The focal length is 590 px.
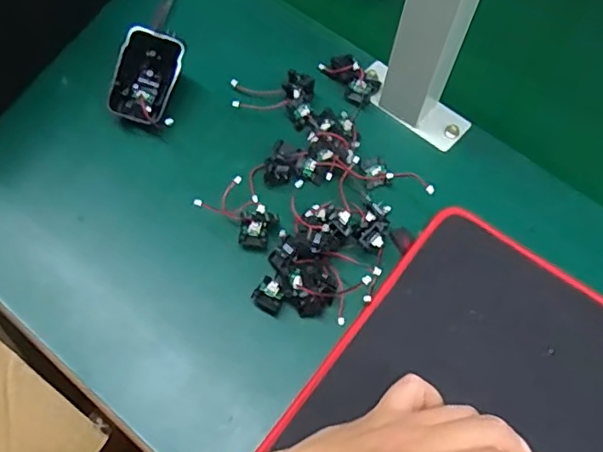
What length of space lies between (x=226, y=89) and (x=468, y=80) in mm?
238

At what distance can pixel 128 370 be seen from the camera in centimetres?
38.5

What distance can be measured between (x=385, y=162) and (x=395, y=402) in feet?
0.61

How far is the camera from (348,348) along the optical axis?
0.40 m

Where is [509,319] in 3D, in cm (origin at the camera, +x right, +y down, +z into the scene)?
(14.3, 6.5, 40.8)

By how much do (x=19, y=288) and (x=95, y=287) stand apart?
51mm

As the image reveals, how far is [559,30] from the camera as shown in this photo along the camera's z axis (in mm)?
559

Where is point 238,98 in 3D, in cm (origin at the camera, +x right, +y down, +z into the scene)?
(-5.1, -10.3, 48.1)

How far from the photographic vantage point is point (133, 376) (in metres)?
0.38

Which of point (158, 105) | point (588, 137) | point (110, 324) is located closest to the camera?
point (110, 324)

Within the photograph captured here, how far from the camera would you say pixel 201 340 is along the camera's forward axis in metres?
0.40

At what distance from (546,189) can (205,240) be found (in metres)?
0.27

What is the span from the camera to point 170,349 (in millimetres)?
397

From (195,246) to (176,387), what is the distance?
0.10 metres

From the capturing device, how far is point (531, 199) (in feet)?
1.53

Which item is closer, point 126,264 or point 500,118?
point 126,264

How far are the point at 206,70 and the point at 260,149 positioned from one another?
85 millimetres

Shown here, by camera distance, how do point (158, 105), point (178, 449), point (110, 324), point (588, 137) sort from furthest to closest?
point (588, 137), point (158, 105), point (110, 324), point (178, 449)

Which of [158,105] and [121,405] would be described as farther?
[158,105]

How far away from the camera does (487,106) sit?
22.26 inches

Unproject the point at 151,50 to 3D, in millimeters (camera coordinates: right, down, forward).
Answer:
(-116, -136, 458)

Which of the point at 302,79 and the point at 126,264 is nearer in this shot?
the point at 126,264

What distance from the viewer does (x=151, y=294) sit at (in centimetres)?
41.8
